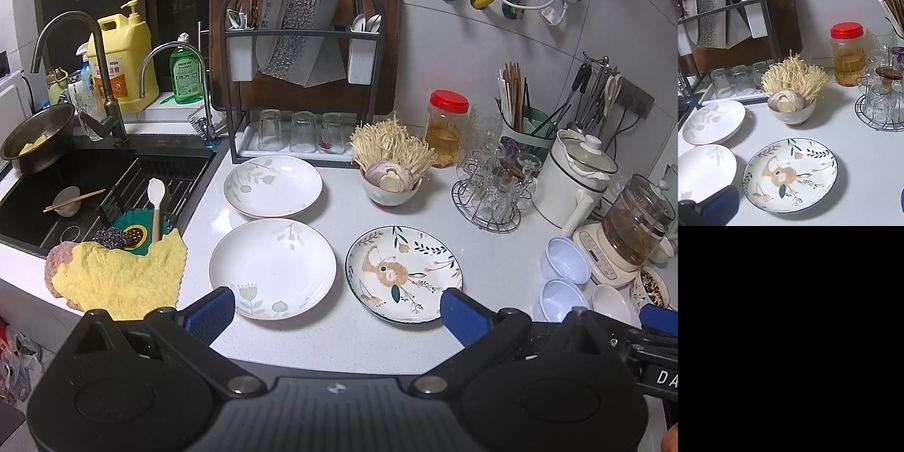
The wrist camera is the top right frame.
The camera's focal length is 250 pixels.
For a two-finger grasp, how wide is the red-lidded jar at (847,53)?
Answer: around 0.091 meters
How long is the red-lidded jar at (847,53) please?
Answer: around 0.187 meters
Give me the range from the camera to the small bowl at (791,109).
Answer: around 0.556 meters
